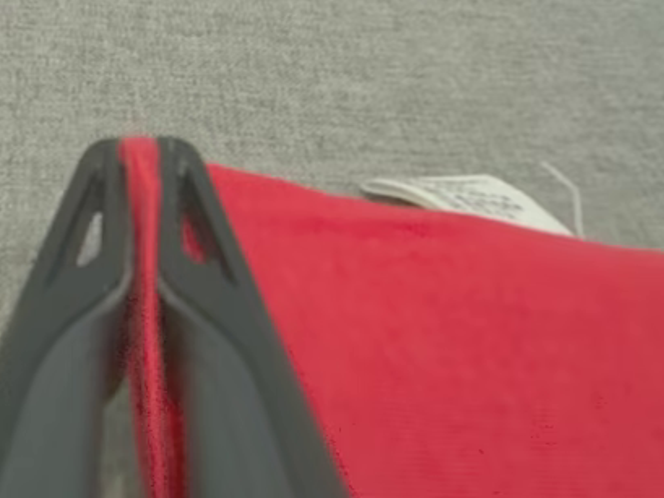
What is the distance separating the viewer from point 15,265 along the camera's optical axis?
0.389 feet

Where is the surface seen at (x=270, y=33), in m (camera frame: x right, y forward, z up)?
(-0.012, 0.166, 0.046)

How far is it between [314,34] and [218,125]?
1.45 inches

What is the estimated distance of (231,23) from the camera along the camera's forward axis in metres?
0.17

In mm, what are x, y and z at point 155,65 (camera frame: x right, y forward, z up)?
(-34, 151, 36)

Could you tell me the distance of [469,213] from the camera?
14.8 cm

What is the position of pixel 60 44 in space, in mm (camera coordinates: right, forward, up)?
(-52, 147, 40)

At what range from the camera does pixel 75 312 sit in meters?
0.08

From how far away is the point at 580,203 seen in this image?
0.16m

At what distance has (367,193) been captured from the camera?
0.486ft

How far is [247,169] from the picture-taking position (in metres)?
0.14

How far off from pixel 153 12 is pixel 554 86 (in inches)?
3.38

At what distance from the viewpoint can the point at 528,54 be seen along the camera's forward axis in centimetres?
18.5

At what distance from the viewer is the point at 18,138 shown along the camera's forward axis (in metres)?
0.13
